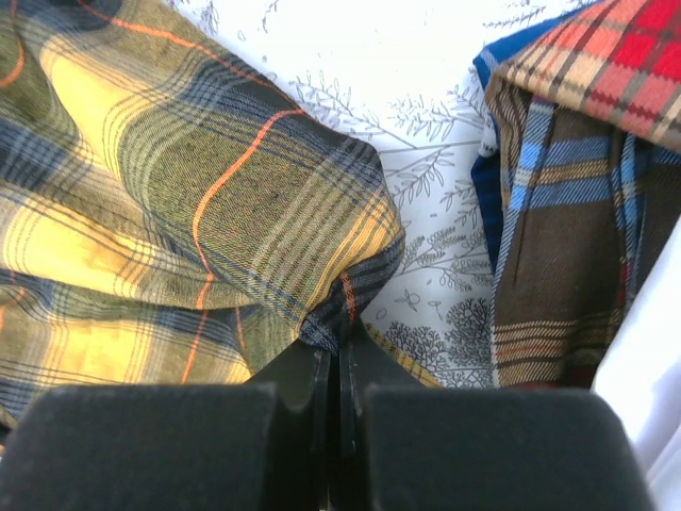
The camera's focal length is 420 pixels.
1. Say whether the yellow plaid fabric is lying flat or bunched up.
bunched up
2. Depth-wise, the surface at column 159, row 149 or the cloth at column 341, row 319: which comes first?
Comparing the surface at column 159, row 149 with the cloth at column 341, row 319, the nearer to the camera is the cloth at column 341, row 319.
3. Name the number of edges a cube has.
12 edges
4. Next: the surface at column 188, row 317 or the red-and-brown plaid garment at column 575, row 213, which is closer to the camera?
Comparing the surface at column 188, row 317 and the red-and-brown plaid garment at column 575, row 213, the smaller distance from the camera belongs to the red-and-brown plaid garment at column 575, row 213.
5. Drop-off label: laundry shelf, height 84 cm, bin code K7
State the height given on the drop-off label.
84 cm
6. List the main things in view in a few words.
plaid fabrics, white surface with plant drawings, dark gripper
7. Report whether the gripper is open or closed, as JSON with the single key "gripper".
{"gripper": "closed"}
